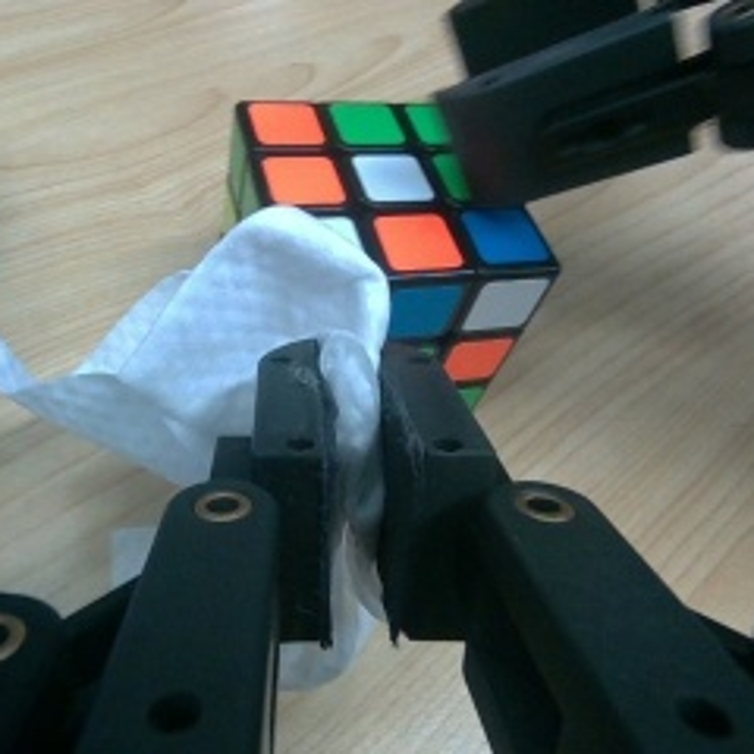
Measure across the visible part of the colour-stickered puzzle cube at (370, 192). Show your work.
Physical span ≈ 7.2 cm
Edge pixels: (250, 101), (530, 314)
Apparent span = sqrt((530 - 250)^2 + (314 - 101)^2) = 352 px
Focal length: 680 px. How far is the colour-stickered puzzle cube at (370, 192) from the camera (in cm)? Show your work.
Depth = focal length * physical span / apparent span = 680 * 7.2 / 352 = 13.9 cm
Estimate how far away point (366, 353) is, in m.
0.085
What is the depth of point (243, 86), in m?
0.252
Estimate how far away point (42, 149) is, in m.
0.217
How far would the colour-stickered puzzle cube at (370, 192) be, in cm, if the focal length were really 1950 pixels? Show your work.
Depth = focal length * physical span / apparent span = 1950 * 7.2 / 352 = 39.9 cm
